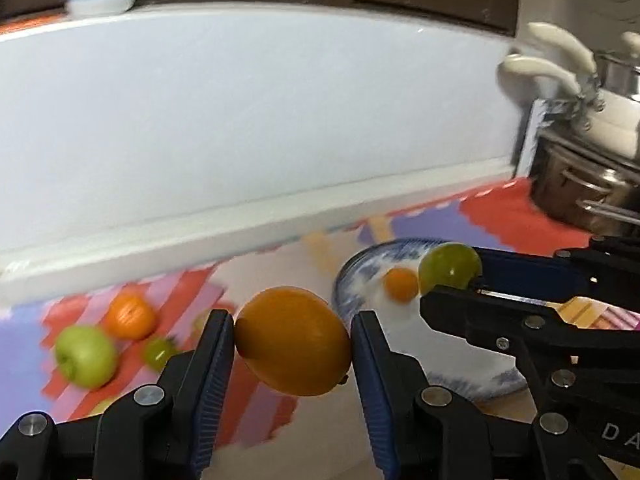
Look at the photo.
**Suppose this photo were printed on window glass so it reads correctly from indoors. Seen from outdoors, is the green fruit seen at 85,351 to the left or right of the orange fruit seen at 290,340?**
right

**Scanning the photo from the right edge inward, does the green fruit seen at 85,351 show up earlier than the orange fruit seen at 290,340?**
no

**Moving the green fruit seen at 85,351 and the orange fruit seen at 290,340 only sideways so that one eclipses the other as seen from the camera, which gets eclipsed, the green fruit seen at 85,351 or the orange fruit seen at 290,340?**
the green fruit

